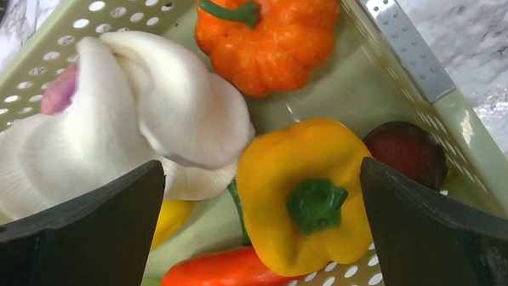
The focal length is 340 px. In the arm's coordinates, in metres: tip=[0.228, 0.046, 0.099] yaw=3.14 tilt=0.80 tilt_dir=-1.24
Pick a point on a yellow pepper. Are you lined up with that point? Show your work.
Yellow pepper: at (298, 173)
Where the gripper would land if lowered straight down: (260, 167)
Error right in the picture ≈ 0.016 m
Error up in the picture ≈ -0.002 m
Picture right, in the arm's axes = (cos(yaw), sin(yaw)) = (cos(3.14), sin(3.14)) = (-1.000, 0.002)
Picture up, in the arm's axes = (-sin(yaw), cos(yaw)) = (-0.002, -1.000)
Move = error right * picture right + error up * picture up = 0.016 * (-1.000, 0.002) + (-0.002) * (-0.002, -1.000) = (-0.016, 0.002) m
New position = tip + move = (0.228, 0.046) + (-0.016, 0.002) = (0.212, 0.048) m
Length of the move = sqrt((-0.016)^2 + 0.002^2) = 0.016 m
Lined up (within 0.02 m)? 0.016 < 0.02, so yes
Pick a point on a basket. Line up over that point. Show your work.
Basket: at (383, 77)
Where the gripper would land if lowered straight down: (260, 167)
Error right in the picture ≈ 0.050 m
Error up in the picture ≈ 0.040 m
Picture right, in the arm's axes = (cos(yaw), sin(yaw)) = (cos(3.14), sin(3.14)) = (-1.000, 0.002)
Picture up, in the arm's axes = (-sin(yaw), cos(yaw)) = (-0.002, -1.000)
Move = error right * picture right + error up * picture up = 0.050 * (-1.000, 0.002) + 0.040 * (-0.002, -1.000) = (-0.050, -0.040) m
New position = tip + move = (0.228, 0.046) + (-0.050, -0.040) = (0.178, 0.006) m
Length of the move = sqrt((-0.050)^2 + (-0.040)^2) = 0.064 m
Lined up before the move (within 0.02 m)? 0.064 >= 0.02, so no
